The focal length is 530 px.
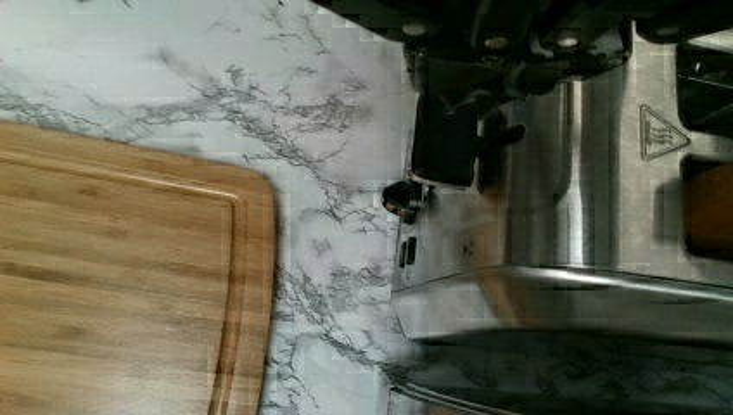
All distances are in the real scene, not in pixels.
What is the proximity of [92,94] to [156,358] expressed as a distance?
0.17m

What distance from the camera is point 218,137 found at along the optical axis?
1.170 feet

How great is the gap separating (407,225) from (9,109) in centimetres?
25.8

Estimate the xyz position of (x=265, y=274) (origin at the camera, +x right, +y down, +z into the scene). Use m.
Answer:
(-0.066, 0.044, 0.324)

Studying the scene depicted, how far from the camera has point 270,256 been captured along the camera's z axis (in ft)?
1.07

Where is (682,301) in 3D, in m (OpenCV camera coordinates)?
(0.108, 0.035, 0.189)

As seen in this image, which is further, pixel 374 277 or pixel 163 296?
pixel 374 277

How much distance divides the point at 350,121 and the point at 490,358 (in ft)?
0.62

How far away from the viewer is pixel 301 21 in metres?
0.39

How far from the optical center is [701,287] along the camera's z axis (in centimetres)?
18.8

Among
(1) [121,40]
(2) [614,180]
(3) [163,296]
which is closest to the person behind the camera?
(2) [614,180]

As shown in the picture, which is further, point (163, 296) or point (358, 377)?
point (358, 377)

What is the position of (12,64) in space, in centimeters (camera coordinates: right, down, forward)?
(-23.1, -8.8, 34.0)

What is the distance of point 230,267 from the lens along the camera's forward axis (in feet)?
1.06

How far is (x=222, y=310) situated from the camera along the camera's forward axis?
1.031ft

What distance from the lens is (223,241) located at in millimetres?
324

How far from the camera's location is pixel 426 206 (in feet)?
0.95

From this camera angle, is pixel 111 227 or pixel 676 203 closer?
pixel 676 203

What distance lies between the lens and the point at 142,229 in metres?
0.32

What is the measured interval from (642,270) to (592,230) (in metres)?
0.02

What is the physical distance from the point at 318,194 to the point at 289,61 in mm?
100

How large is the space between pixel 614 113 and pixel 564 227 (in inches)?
1.83

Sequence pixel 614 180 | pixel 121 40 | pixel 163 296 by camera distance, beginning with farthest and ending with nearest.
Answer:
pixel 121 40
pixel 163 296
pixel 614 180
